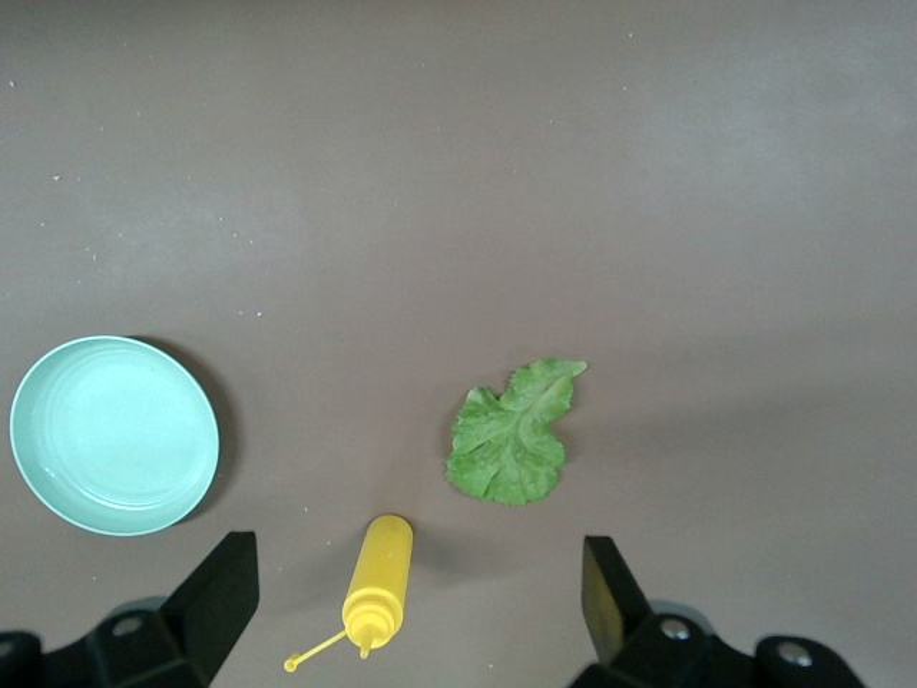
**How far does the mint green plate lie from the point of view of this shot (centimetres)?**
54.7 centimeters

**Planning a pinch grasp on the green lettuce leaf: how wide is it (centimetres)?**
9.6 centimeters

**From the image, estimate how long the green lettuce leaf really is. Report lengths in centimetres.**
14.0 centimeters

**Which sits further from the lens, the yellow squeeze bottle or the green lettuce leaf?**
the green lettuce leaf

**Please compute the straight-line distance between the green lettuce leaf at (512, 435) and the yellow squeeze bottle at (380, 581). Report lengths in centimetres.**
18.1 centimeters

